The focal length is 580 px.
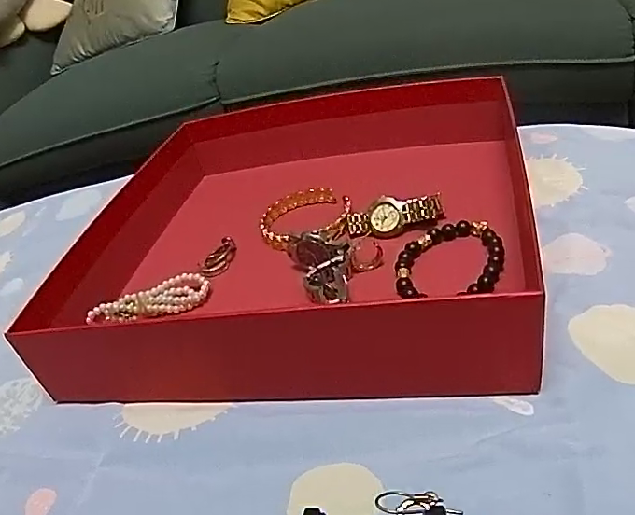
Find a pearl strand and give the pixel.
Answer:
(153, 303)

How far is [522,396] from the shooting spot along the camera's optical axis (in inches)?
7.98

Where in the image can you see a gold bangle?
(295,210)

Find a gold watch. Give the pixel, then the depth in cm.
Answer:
[393, 215], 31.5 cm

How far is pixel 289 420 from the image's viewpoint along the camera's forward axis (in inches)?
8.78

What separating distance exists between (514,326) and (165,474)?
0.148 meters

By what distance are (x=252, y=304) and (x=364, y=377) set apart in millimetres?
99

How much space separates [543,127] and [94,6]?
136.4 centimetres

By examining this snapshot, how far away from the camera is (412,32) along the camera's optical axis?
881 millimetres

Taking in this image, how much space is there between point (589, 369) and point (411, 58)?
762 millimetres

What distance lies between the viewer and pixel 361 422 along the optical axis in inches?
8.40

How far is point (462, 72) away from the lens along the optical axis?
2.801 ft

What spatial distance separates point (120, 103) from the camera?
106.8 centimetres

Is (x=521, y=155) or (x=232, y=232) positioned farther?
(x=232, y=232)

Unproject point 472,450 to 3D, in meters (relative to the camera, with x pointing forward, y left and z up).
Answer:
(0.189, -0.054, -0.067)

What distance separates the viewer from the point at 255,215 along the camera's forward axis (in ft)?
1.241

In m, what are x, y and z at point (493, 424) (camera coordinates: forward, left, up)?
(0.195, -0.064, -0.060)

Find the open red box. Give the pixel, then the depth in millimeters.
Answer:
(279, 353), 216 millimeters

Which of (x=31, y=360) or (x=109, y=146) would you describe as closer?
(x=31, y=360)

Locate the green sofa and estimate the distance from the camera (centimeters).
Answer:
(466, 21), 85.5 centimeters

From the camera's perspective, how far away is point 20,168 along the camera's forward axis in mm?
1190

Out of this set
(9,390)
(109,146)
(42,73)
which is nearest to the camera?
(9,390)

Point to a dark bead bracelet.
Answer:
(452, 257)
